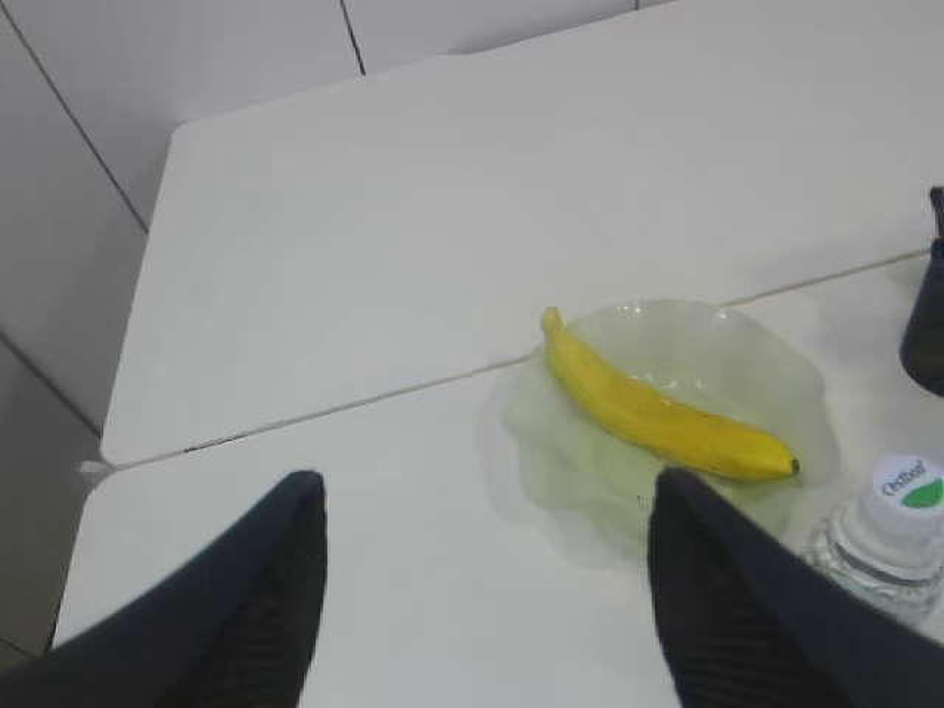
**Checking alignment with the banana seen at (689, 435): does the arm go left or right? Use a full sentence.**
From the hand's current position, the banana seen at (689, 435) is to the right.

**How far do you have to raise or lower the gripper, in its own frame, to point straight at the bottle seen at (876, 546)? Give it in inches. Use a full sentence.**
The up/down offset of the bottle seen at (876, 546) from the tool axis, in the gripper frame, is 5.1 in down.

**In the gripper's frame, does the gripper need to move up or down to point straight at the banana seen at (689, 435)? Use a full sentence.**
In the gripper's own frame, pointing straight at the banana seen at (689, 435) requires the gripper to move down.

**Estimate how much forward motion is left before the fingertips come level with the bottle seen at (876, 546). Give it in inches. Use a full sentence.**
The approach-axis offset between the TCP and the bottle seen at (876, 546) is 6.5 in.

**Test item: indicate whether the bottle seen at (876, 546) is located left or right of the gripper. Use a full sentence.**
To grasp the bottle seen at (876, 546), the jaws have to slide right.

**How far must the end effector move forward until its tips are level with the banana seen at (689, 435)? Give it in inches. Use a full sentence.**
The banana seen at (689, 435) lies ahead of the gripper tips, along the gripper axis, by 13.6 in.

